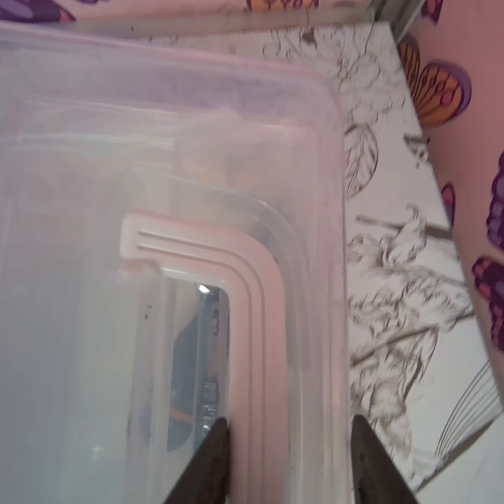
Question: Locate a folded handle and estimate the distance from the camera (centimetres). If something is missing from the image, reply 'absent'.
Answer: (244, 289), 10.4cm

